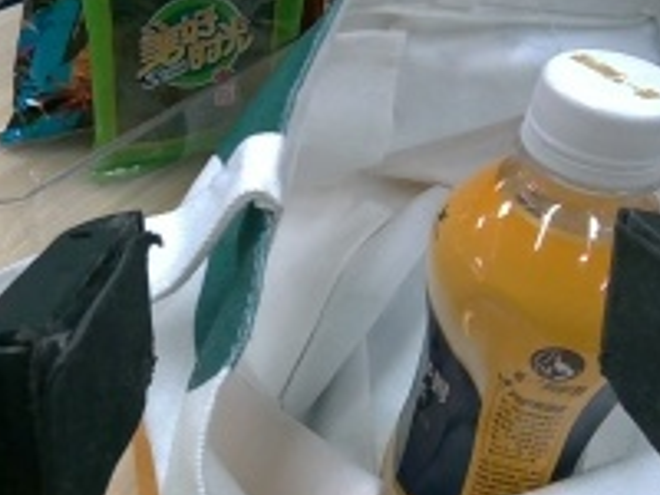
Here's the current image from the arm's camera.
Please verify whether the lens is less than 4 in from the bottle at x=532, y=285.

Nope

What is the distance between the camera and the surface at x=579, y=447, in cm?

18.8 cm

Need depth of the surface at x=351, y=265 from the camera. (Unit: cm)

32.7 cm

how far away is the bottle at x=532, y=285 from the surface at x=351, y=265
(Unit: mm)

176 mm

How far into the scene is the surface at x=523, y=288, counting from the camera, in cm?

15.5 cm

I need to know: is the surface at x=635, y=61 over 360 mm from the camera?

Nope

